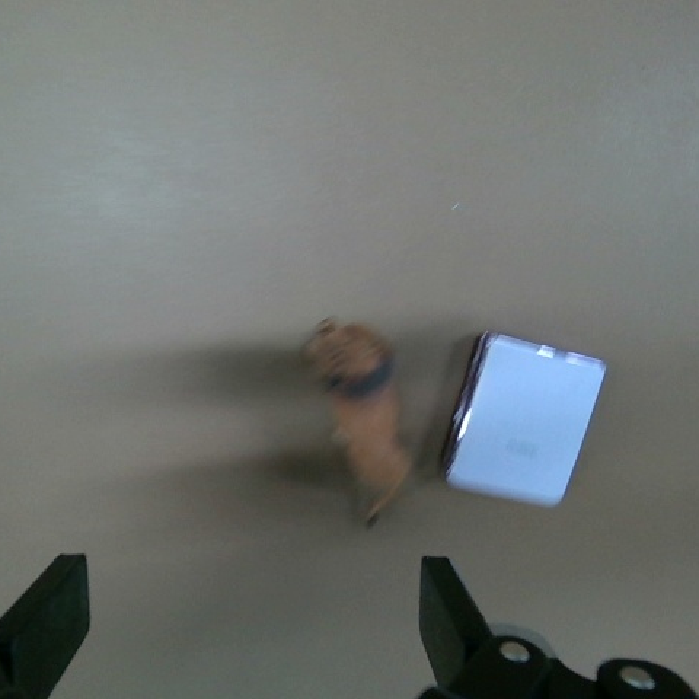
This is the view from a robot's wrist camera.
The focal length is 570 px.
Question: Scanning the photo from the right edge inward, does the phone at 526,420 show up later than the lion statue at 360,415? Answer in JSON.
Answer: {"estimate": "no"}

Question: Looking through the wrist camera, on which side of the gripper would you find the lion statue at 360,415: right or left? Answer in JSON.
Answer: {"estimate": "right"}

